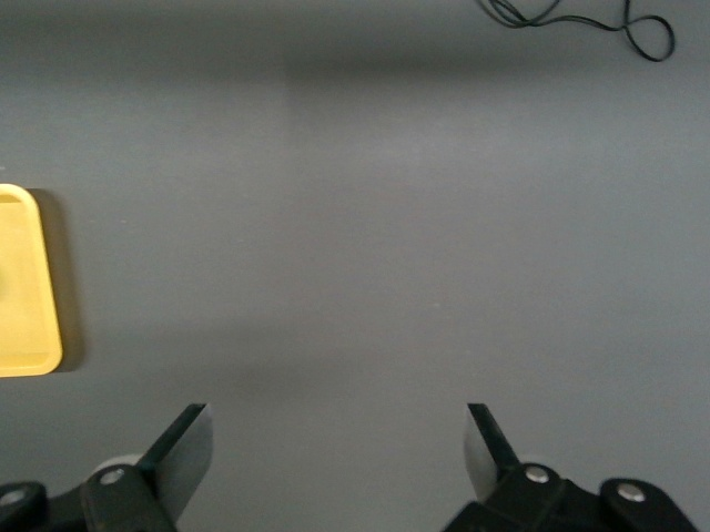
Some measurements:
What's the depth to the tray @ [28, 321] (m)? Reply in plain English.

I'd estimate 0.615 metres.

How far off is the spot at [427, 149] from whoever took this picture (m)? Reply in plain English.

About 0.588 metres.

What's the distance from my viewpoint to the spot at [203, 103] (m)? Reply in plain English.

I'd say 0.574 metres.

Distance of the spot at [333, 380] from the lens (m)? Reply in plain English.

I'd estimate 0.638 metres.

